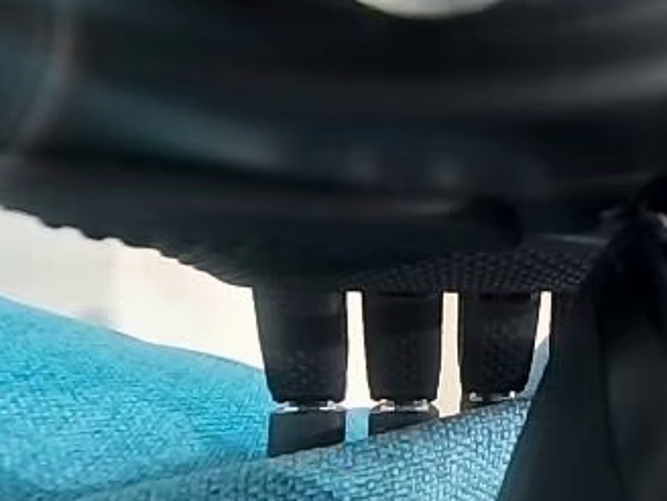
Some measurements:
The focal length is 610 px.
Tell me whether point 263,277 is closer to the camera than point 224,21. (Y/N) N
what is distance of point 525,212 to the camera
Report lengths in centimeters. The depth is 6.9 cm.
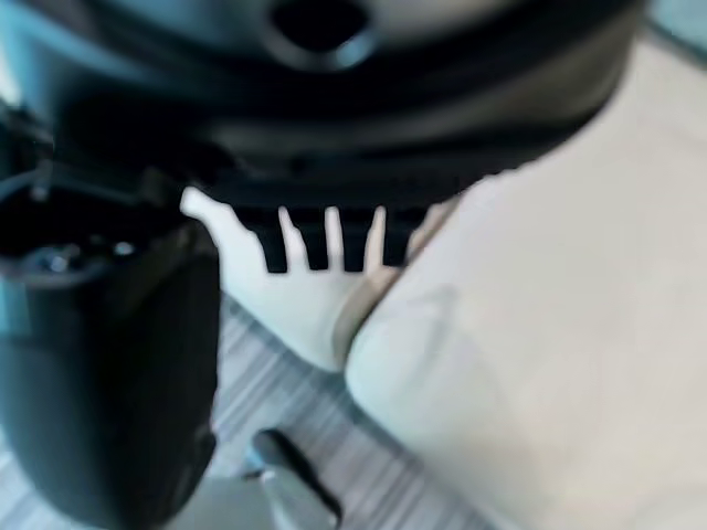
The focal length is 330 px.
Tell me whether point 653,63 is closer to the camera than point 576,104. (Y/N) N
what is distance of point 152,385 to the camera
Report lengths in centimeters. The depth is 8.6 cm.
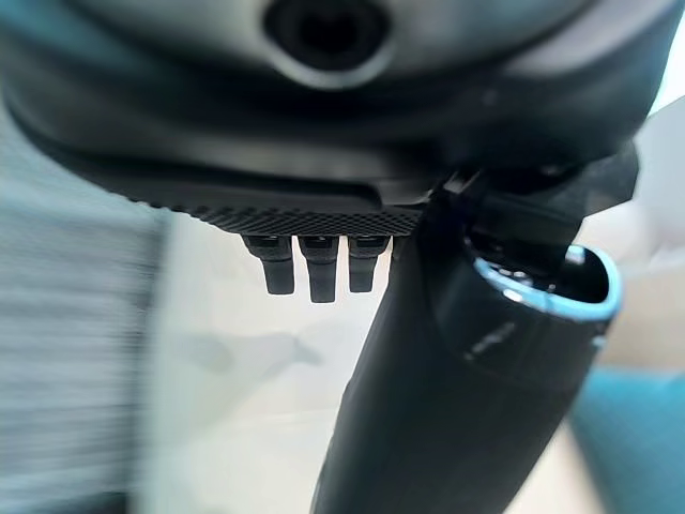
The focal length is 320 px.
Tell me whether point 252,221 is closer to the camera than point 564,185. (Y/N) N
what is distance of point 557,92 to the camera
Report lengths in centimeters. The depth is 5.1 cm.
